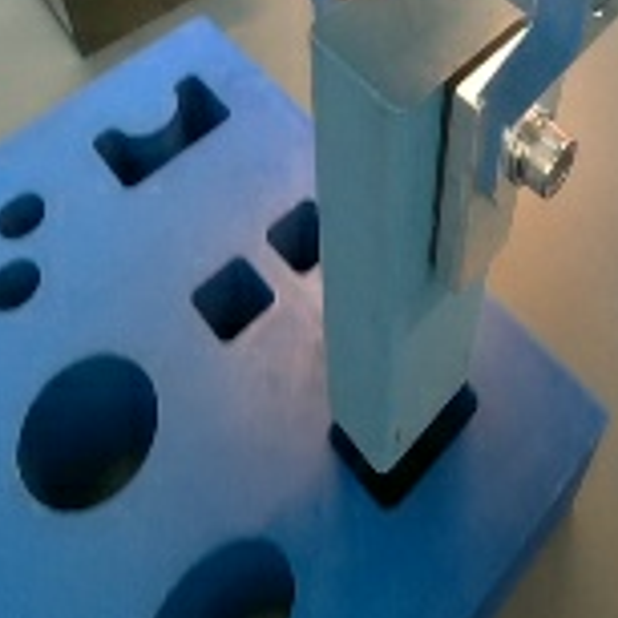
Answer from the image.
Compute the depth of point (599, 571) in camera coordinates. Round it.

0.22 m

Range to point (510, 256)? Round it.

0.29 m

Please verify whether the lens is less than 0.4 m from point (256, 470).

Yes

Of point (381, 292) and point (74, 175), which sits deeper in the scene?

Point (74, 175)

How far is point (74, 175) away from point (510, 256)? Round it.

0.19 m

